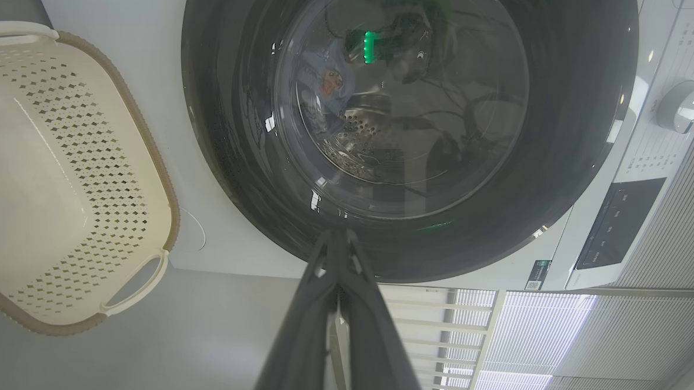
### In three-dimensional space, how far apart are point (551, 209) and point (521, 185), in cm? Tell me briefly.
Looks like 4.0 cm.

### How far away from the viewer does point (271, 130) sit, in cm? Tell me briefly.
36.2 cm.

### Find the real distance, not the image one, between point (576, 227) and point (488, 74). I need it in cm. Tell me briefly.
Looks like 23.0 cm.

